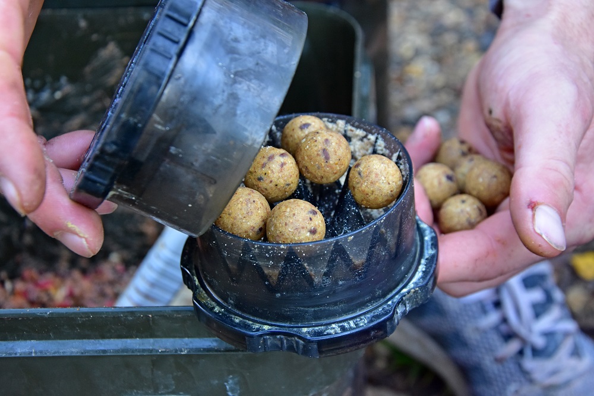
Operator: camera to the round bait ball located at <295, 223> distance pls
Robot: The camera is 22.5 cm from the round bait ball located at <295, 223>.
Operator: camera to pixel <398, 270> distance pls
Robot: The camera is 23.2 cm from pixel <398, 270>.
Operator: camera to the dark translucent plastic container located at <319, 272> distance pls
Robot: The camera is 21.4 cm from the dark translucent plastic container located at <319, 272>.
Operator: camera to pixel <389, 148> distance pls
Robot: The camera is 25.5 cm from pixel <389, 148>.
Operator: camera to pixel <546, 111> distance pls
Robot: The camera is 26.1 cm from pixel <546, 111>.
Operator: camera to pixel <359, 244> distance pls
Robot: The camera is 21.4 cm from pixel <359, 244>.
